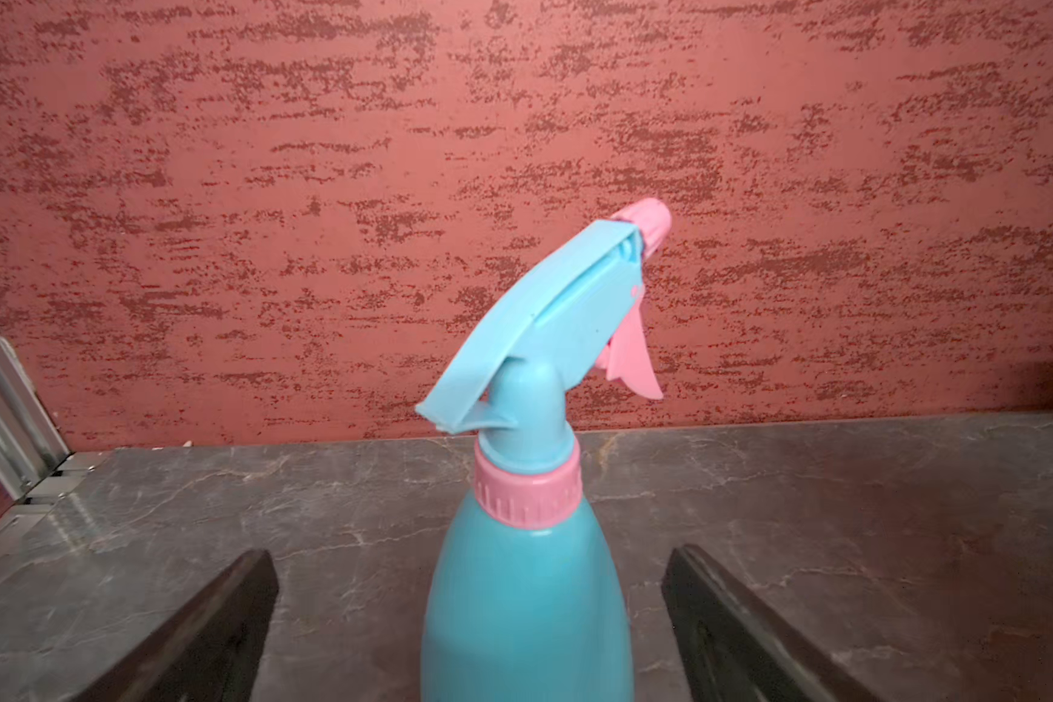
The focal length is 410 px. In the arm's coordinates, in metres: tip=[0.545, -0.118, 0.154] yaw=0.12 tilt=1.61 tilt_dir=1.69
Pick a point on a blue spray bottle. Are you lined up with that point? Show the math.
Blue spray bottle: at (525, 635)
Going straight down, the gripper lands at: (476, 681)
Error right in the image ≈ 0.014 m
Error up in the image ≈ 0.004 m
Image right, in the arm's axes = (cos(yaw), sin(yaw)) = (cos(0.12), sin(0.12)) = (0.993, 0.120)
Image up, in the arm's axes = (-sin(yaw), cos(yaw)) = (-0.120, 0.993)
Move = error right × image right + error up × image up = 0.014 × (0.993, 0.120) + 0.004 × (-0.120, 0.993) = (0.013, 0.006) m
Target = tip + move = (0.545, -0.118) + (0.013, 0.006) = (0.558, -0.112) m
Length of the move = √(0.013² + 0.006²) = 0.014 m
Lined up (within 0.02 m)? 0.014 < 0.02, so yes
